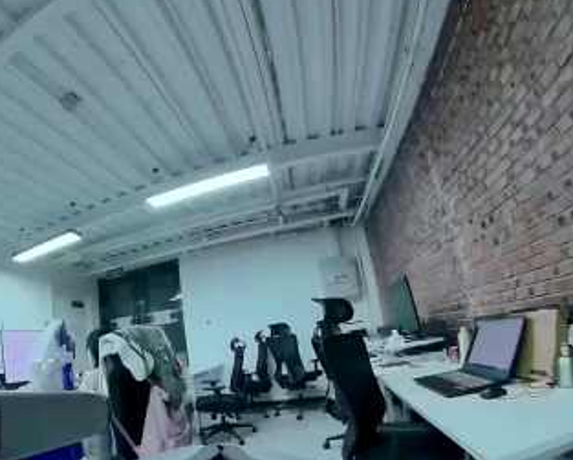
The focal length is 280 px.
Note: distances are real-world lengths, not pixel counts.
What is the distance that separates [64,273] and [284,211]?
11.614 feet

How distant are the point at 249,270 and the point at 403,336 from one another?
2.486 meters

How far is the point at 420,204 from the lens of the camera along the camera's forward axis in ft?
7.367

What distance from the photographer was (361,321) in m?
3.572

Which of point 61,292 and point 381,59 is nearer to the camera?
point 381,59

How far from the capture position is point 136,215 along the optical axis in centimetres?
319.3

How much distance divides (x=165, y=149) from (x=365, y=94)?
1.792 m

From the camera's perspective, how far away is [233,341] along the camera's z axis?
9.112 ft

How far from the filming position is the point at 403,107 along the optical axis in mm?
2091

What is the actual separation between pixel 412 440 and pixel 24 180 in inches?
138.40

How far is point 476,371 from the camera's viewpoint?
39.84 inches

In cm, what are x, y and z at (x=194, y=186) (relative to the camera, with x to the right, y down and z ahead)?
(-79.5, -41.2, 240.6)

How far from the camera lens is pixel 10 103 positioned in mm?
1354

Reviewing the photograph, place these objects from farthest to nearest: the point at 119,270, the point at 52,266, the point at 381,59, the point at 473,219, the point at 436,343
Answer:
1. the point at 119,270
2. the point at 52,266
3. the point at 381,59
4. the point at 436,343
5. the point at 473,219

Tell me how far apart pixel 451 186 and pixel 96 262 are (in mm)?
4608

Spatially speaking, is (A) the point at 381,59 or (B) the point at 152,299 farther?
(B) the point at 152,299

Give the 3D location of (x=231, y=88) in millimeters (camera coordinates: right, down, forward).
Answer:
(-376, -1084, 2057)

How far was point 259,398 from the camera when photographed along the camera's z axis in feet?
10.774

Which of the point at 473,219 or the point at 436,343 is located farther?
the point at 436,343

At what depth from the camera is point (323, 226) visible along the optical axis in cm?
411.3

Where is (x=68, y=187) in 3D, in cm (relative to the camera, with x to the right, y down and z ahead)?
(-221.2, -55.8, 238.0)

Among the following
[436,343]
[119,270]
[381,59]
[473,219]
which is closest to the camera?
[473,219]

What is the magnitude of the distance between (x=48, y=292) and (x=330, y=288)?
4128mm
